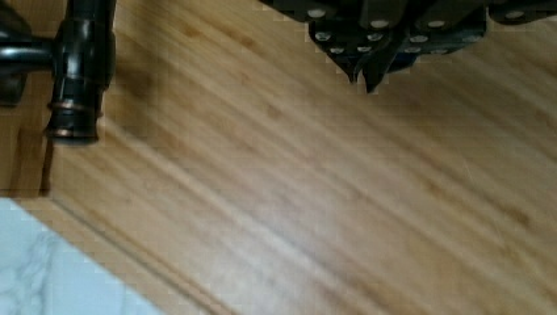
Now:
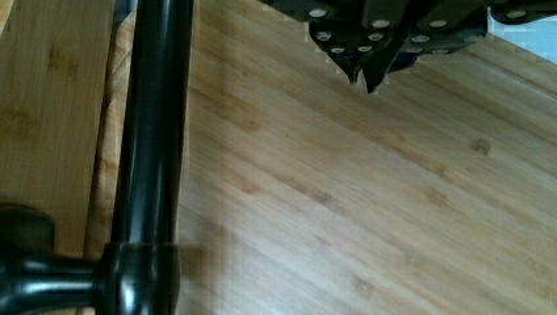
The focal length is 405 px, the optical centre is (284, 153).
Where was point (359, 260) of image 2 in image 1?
[273, 92]
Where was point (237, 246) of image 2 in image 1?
[178, 76]
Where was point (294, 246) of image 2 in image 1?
[223, 79]
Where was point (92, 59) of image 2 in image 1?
out of view
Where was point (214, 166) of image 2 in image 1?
[164, 14]
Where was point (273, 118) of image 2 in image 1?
out of view
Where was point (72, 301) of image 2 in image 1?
[35, 61]
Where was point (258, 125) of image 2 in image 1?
out of view
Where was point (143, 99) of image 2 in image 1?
out of view
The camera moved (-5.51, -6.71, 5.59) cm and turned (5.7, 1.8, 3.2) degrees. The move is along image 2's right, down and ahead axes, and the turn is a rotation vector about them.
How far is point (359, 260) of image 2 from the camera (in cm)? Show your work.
Same point in image 1: (273, 92)
Lens distortion: small
Corrected for the turn = (273, 92) rotated by (-5.7, -1.8, -3.2) degrees = (258, 134)
Parallax in y = 134 - 260 = -126 px
Pixels from centre = 134 - 153 = -19 px
Depth = (focal length * move down - pixels from centre * move ahead) / parallax = (405 * (-6.71) - (-19) * 5.59) / (-126) = (-2717.55 - (-106.21)) / (-126) = -2611.34 / (-126) = 20.7 cm
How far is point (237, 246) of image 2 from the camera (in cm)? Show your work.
Same point in image 1: (178, 76)
Lens distortion: small
Corrected for the turn = (178, 76) rotated by (-5.7, -1.8, -3.2) degrees = (163, 123)
Parallax in y = 123 - 246 = -123 px
Pixels from centre = 123 - 153 = -30 px
Depth = (focal length * move down - pixels from centre * move ahead) / parallax = (405 * (-6.71) - (-30) * 5.59) / (-123) = (-2717.55 - (-167.7)) / (-123) = -2549.85 / (-123) = 20.7 cm
